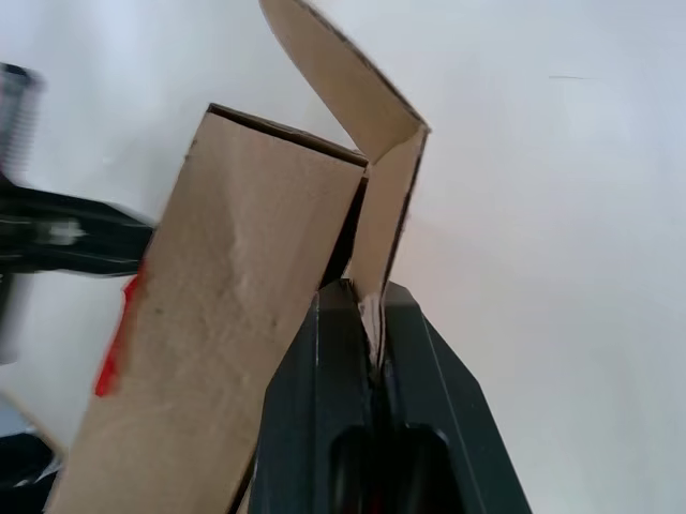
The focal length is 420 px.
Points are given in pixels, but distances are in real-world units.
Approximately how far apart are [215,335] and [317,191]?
0.164 ft

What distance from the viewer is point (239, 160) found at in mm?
116

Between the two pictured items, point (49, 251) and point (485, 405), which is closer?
point (485, 405)

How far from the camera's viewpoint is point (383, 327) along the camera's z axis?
0.222 feet

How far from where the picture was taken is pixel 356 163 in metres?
0.105

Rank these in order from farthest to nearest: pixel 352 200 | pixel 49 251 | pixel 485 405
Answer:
pixel 49 251 > pixel 352 200 > pixel 485 405

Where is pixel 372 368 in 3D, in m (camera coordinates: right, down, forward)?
(0.006, 0.018, 0.065)

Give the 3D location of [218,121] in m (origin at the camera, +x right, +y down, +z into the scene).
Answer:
(-0.034, -0.039, 0.123)

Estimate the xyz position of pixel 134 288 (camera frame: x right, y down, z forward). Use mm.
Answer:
(-63, 11, 132)

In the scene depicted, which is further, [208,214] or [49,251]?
[49,251]

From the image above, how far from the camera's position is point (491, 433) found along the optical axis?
0.060 metres

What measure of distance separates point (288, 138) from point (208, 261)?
4.0 centimetres

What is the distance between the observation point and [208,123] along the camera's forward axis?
0.411 ft

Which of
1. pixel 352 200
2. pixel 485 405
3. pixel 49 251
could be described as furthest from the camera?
pixel 49 251

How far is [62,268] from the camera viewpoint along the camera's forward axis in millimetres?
161

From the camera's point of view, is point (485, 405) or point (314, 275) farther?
point (314, 275)

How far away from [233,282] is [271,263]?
12 millimetres

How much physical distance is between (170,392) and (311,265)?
57mm

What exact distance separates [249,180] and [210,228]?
0.017m

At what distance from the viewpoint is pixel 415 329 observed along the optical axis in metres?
0.069

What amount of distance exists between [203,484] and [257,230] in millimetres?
69

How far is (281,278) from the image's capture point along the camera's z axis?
110mm

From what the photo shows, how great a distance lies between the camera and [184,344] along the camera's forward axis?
0.123 metres
